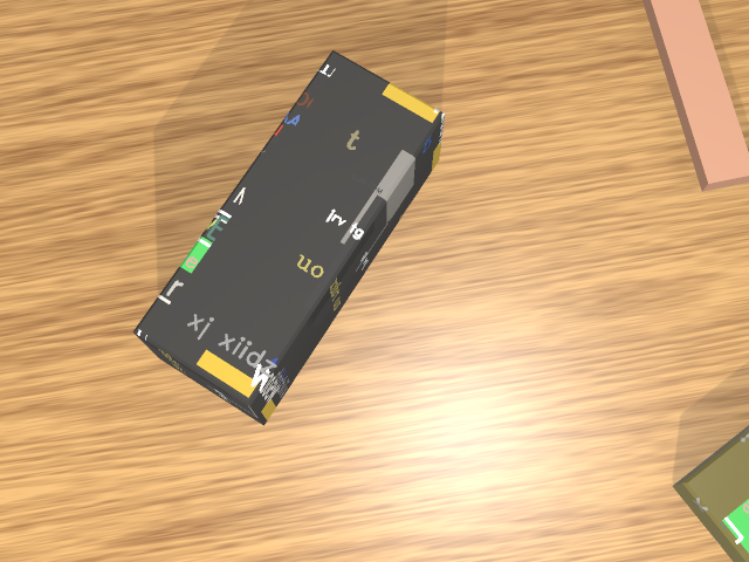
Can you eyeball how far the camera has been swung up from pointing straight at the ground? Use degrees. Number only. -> 16
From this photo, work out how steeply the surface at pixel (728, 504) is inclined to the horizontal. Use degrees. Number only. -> 0
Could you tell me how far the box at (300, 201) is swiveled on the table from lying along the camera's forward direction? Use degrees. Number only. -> 34
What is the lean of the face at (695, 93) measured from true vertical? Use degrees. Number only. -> 90
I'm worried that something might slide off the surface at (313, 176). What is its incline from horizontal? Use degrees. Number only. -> 0
